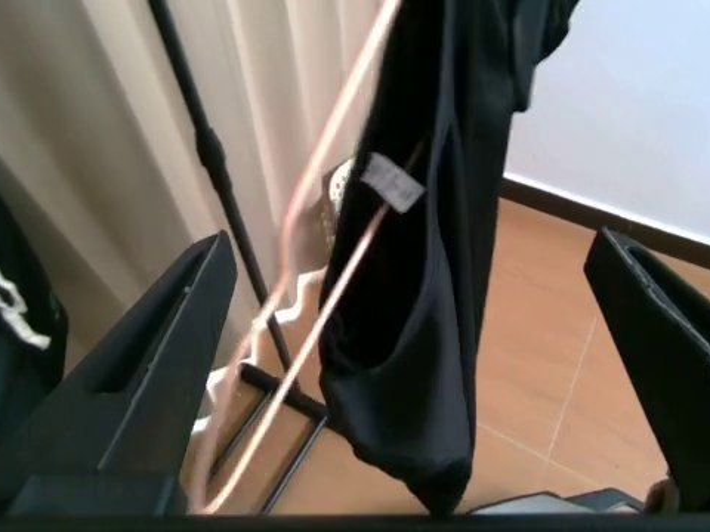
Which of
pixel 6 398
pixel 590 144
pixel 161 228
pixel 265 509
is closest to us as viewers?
pixel 6 398

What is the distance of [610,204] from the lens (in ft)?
4.833

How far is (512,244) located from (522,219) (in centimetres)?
12.2

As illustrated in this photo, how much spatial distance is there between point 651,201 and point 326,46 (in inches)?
41.57

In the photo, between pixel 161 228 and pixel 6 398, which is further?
pixel 161 228

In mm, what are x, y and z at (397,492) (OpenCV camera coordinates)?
(97, 515, 1079)

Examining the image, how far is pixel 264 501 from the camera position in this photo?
1098 millimetres

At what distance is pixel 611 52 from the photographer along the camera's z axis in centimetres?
117.9

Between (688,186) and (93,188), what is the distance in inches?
57.28

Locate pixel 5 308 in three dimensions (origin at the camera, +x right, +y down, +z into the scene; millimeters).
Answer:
(-308, 37, 437)

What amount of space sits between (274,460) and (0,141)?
0.874 meters

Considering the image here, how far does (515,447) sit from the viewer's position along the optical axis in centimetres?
113.2

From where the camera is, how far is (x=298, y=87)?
3.370 ft

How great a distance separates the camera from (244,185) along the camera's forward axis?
1.020 m

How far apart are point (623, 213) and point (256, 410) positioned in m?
1.245

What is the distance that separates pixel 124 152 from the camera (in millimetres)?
720

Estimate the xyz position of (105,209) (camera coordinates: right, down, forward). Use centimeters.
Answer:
(-37.9, -8.7, 74.9)

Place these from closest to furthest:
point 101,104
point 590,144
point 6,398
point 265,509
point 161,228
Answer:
1. point 6,398
2. point 101,104
3. point 161,228
4. point 265,509
5. point 590,144

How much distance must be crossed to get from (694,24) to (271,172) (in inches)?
40.06

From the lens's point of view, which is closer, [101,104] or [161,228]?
[101,104]

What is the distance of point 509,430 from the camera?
3.803 ft

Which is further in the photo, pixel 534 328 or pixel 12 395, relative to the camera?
pixel 534 328

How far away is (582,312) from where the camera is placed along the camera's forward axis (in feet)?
4.469
